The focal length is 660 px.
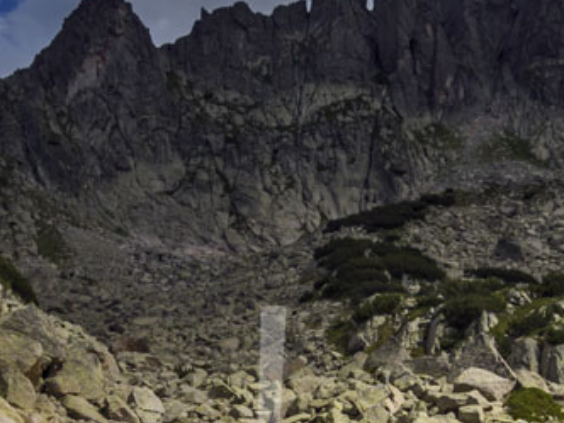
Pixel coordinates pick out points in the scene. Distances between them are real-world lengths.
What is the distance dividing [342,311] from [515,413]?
2105 centimetres

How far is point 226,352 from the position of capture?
30503 millimetres

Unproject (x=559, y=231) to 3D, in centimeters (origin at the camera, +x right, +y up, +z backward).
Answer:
(2250, -183, -5181)

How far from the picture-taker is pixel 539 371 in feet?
86.2

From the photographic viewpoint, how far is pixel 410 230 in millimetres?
57912

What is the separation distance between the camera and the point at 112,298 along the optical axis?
170 ft

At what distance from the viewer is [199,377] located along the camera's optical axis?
24.0 metres

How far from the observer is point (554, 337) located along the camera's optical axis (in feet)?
93.5

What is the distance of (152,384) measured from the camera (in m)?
23.6

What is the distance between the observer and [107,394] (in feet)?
56.7

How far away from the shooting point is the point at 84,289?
5665 centimetres

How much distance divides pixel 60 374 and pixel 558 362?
20080 mm

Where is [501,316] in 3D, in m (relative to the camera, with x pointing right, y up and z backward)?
(11.31, -5.47, -32.42)

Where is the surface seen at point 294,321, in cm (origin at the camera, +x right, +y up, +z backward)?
(85, -650, -3735)
